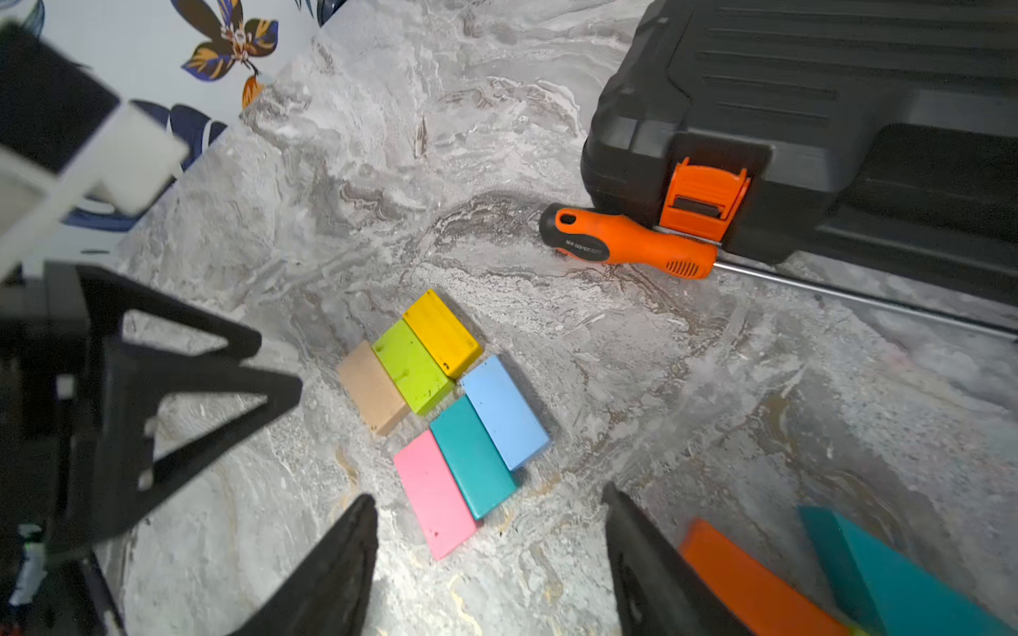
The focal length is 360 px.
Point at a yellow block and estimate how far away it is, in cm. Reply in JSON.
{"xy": [443, 334], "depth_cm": 24.8}
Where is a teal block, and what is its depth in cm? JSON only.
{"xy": [472, 456], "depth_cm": 21.2}
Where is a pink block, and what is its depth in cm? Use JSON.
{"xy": [443, 515], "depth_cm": 20.3}
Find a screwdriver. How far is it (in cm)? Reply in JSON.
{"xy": [599, 237], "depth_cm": 22.6}
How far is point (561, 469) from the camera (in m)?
0.21
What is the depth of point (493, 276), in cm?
27.1
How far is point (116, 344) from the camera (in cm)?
12.6
